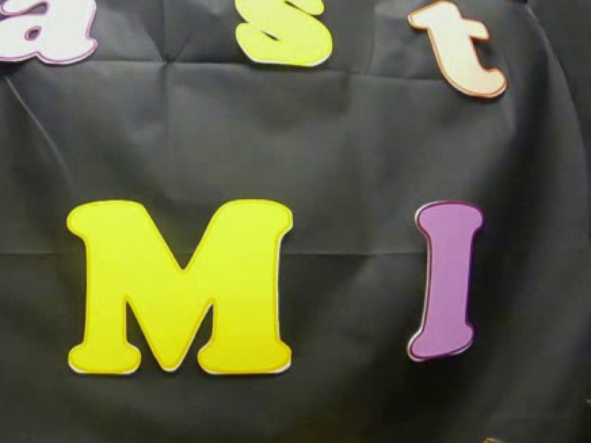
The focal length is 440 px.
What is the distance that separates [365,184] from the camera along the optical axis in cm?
70.9

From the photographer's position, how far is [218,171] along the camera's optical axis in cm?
62.5

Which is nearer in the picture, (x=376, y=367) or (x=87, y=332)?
(x=87, y=332)

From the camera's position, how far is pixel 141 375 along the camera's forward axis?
21.30 inches

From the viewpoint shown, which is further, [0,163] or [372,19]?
[372,19]

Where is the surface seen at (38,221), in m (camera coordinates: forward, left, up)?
(0.527, 0.352, 0.008)

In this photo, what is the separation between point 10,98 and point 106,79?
0.156m

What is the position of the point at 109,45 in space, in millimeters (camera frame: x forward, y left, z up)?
(610, 266, 337)

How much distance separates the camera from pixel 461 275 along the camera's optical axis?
28.10 inches

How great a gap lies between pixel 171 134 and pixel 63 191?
0.186m

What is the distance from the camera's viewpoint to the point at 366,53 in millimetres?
758

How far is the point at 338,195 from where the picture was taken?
68.7 cm

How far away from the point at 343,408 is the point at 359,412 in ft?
0.113

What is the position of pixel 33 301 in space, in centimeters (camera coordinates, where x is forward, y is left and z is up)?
(50.2, 35.4, -12.1)

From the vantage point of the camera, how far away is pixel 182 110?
0.626 metres

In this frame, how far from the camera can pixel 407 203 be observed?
72.9cm

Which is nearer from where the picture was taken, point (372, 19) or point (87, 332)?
point (87, 332)

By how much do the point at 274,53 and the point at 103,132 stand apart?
12.64 inches

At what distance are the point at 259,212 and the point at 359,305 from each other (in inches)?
9.03

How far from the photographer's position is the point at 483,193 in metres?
0.753

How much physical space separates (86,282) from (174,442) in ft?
0.993
